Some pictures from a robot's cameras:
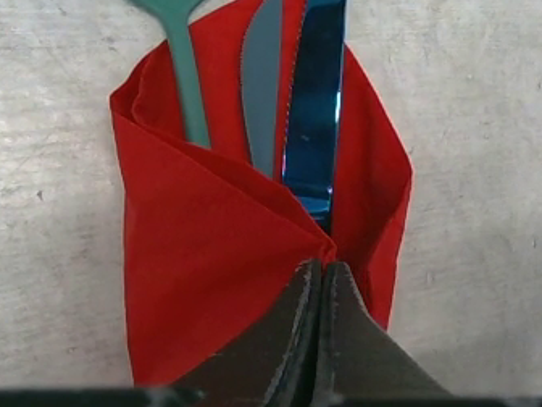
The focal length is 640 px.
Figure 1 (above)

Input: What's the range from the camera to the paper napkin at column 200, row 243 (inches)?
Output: 7.3 inches.
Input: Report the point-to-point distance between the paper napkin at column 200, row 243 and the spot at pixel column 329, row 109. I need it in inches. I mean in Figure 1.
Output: 2.9 inches.
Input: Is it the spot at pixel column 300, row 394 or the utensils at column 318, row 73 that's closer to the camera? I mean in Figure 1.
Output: The spot at pixel column 300, row 394.
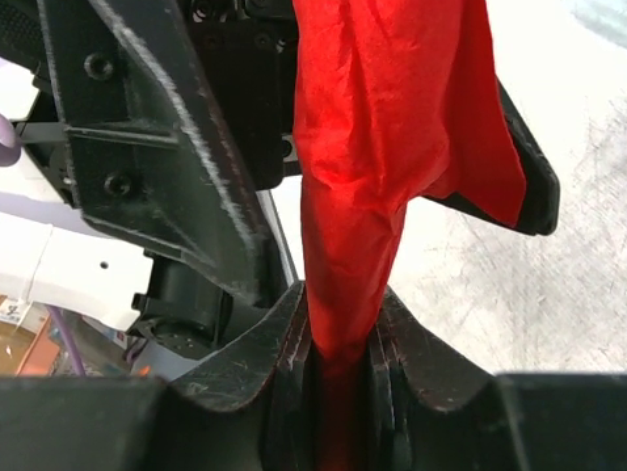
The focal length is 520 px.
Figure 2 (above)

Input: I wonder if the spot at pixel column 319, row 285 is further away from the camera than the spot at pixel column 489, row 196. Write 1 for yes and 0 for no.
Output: 0
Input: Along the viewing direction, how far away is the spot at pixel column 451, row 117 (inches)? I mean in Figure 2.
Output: 4.1 inches.
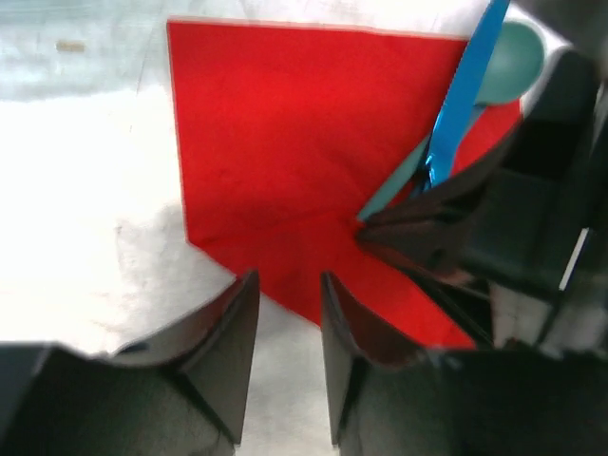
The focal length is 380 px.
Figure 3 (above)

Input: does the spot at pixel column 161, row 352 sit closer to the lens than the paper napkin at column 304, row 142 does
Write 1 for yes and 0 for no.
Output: 1
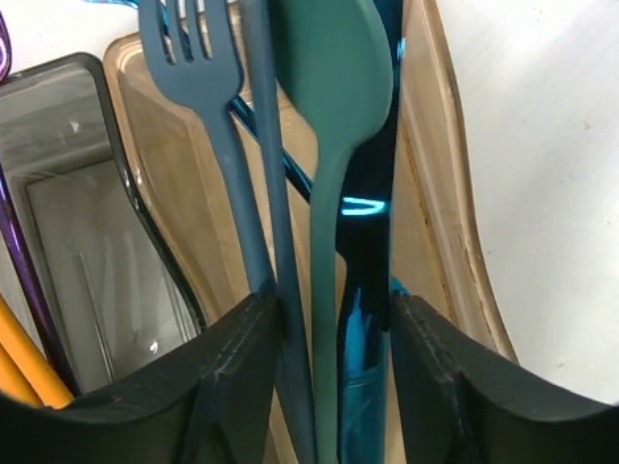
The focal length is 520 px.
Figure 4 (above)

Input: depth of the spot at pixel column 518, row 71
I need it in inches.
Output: 7.1 inches.
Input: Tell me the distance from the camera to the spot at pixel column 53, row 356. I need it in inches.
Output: 6.3 inches.
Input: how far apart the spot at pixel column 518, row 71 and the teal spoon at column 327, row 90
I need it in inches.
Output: 3.9 inches.
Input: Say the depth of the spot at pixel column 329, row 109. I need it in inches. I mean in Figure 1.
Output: 8.9 inches.
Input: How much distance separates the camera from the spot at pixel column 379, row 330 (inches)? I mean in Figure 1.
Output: 3.9 inches.
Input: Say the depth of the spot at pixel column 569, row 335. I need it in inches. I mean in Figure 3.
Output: 2.5 inches.
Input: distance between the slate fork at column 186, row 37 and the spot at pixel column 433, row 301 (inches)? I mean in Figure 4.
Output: 4.6 inches.
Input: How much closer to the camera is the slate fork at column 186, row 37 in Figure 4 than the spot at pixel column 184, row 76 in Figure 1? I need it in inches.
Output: 3.9 inches.
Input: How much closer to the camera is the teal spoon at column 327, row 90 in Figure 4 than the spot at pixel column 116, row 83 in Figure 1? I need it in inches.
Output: 3.9 inches.
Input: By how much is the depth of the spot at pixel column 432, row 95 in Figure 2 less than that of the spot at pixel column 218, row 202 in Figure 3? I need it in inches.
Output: 3.5 inches.
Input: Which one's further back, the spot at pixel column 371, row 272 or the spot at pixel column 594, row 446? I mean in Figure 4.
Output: The spot at pixel column 371, row 272.
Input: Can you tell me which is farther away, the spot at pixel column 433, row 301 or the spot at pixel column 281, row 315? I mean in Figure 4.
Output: The spot at pixel column 433, row 301.
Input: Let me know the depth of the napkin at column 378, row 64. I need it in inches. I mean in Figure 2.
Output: 3.2 inches.
